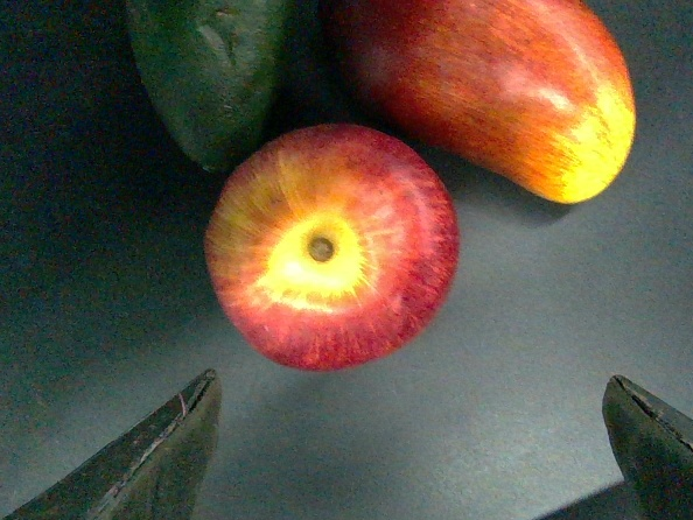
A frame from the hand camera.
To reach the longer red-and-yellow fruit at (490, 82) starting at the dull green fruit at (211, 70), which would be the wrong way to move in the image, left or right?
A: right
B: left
B
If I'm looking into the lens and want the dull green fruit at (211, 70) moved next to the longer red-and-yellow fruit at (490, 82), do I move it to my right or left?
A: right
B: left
B
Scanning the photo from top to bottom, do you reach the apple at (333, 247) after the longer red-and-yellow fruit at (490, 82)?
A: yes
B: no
A
